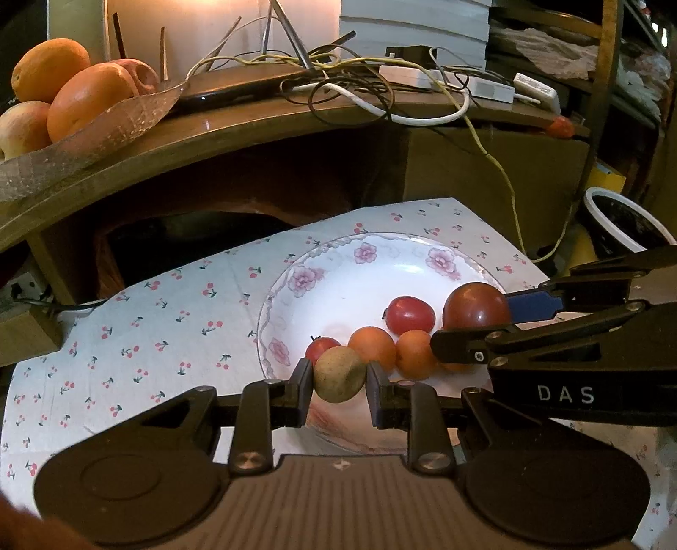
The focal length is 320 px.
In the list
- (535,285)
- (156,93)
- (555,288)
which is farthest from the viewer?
(535,285)

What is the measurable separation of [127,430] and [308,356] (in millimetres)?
136

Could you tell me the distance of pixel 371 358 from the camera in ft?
0.61

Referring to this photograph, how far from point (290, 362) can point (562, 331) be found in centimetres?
15.9

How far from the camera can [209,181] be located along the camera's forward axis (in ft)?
1.05

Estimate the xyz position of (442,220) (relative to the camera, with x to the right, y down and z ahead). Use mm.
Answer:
(113, -81, 334)

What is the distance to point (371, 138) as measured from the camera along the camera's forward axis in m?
0.36

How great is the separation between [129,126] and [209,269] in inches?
6.09

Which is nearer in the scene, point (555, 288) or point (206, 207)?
point (555, 288)

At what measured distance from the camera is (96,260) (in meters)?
0.27

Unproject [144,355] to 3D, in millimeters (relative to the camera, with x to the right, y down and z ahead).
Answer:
(-162, 51, 219)

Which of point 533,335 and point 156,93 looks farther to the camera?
point 156,93

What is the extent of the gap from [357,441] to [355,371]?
4.6 cm

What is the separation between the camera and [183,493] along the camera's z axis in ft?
0.15

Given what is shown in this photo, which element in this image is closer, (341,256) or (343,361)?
(343,361)

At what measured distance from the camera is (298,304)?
23.2 cm

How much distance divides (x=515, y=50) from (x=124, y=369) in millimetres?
901

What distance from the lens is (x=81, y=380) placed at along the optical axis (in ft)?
0.64

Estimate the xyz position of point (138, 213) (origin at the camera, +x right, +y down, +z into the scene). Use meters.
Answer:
(-0.222, -0.088, 0.288)

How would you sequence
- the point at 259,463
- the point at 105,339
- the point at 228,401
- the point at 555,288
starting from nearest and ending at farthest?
the point at 259,463 → the point at 228,401 → the point at 555,288 → the point at 105,339

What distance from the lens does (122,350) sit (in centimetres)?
22.1

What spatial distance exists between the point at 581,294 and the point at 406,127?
257mm

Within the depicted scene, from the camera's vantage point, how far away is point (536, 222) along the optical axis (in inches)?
18.41
